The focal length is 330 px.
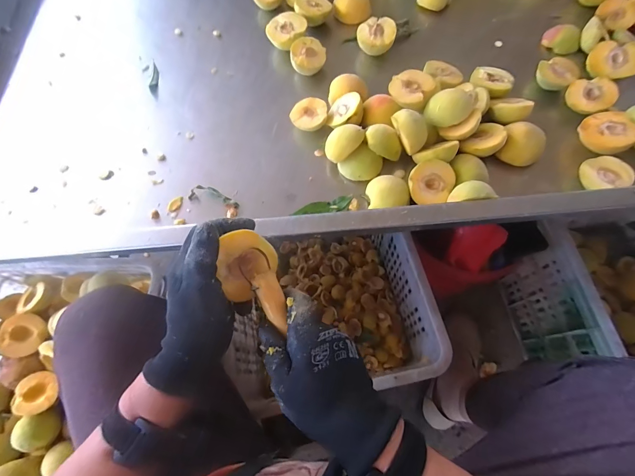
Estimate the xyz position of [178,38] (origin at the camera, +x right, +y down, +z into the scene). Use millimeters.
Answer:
(-259, -373, 608)

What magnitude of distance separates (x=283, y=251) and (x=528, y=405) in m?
0.583

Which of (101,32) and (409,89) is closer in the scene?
(409,89)

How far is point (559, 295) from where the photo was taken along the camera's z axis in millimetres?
582

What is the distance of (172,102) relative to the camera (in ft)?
1.781

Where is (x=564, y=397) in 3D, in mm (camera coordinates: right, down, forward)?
(245, 159, 324)

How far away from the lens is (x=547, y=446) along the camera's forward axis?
0.306 meters

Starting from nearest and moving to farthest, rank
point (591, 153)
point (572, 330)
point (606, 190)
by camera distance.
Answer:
point (606, 190), point (591, 153), point (572, 330)

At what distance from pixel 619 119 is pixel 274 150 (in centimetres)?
46.8

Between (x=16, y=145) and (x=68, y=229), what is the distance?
21.6 cm

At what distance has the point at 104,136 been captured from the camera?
0.525m

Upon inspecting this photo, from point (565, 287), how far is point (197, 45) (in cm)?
78.0

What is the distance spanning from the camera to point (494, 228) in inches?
19.45

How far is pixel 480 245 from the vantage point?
0.511m

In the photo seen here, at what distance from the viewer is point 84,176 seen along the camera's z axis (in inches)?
19.31

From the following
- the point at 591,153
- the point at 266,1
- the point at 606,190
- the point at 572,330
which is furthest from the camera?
the point at 266,1

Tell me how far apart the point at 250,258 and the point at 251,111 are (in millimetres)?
323

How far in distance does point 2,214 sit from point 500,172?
2.325ft

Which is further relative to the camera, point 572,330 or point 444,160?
point 572,330

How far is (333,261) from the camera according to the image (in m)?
0.772

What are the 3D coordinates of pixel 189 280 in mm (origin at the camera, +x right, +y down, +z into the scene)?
(-102, 34, 258)

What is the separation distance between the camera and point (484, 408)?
1.566 ft

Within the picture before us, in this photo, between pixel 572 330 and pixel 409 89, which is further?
pixel 572 330
